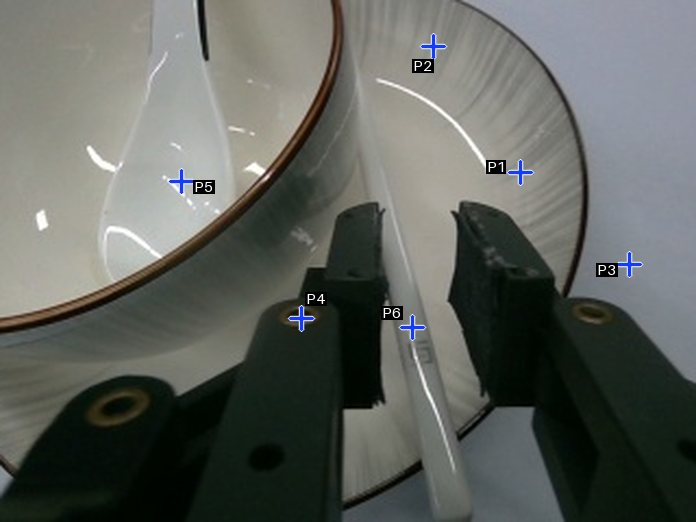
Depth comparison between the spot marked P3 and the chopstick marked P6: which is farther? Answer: spot marked P3
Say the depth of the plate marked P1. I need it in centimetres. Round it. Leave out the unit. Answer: 13
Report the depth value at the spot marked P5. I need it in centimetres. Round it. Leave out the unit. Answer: 13
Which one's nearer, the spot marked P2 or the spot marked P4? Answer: spot marked P4
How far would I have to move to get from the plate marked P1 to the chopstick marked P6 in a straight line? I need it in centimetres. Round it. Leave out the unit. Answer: 7
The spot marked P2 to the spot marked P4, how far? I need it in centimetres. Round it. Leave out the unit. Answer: 13
